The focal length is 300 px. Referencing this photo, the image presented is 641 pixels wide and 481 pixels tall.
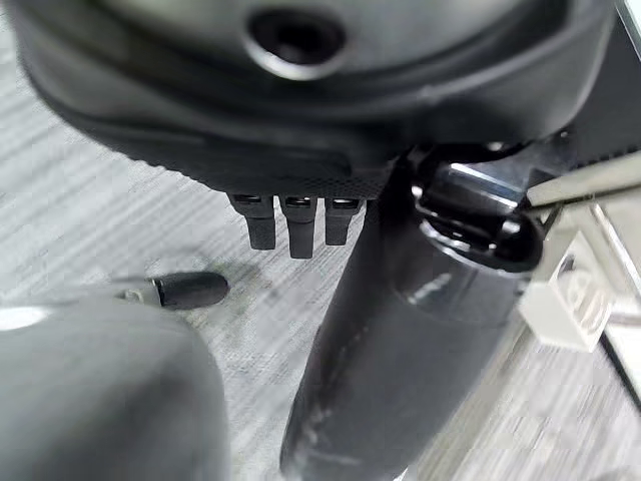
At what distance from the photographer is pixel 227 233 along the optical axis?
60.6 cm

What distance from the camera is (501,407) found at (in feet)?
2.88

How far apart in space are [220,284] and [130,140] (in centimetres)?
51.6

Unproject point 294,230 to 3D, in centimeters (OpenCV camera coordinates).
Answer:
(-2.4, -1.2, 18.0)

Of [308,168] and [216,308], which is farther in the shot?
[216,308]

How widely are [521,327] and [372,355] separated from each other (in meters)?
1.05

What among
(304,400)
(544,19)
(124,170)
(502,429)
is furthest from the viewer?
(502,429)

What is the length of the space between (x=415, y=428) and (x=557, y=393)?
1222mm

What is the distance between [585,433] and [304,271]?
1151mm

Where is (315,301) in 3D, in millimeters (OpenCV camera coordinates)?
(-42, 109, 673)

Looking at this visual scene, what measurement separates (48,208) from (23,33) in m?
0.64

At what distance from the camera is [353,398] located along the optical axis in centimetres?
7.2

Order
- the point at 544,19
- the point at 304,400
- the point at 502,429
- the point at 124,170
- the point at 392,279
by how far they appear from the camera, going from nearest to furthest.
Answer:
the point at 544,19 → the point at 392,279 → the point at 304,400 → the point at 124,170 → the point at 502,429

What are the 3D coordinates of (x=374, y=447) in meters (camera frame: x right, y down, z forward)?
(0.010, 0.049, 0.077)

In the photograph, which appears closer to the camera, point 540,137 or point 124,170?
point 540,137

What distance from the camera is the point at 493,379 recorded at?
2.852 ft

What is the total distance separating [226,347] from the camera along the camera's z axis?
0.59 m

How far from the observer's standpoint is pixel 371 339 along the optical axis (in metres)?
0.06

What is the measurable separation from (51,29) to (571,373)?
1355 millimetres

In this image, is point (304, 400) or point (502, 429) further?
point (502, 429)

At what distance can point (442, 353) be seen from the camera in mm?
61

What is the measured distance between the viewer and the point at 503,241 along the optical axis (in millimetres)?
56

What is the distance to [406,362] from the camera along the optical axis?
0.208ft
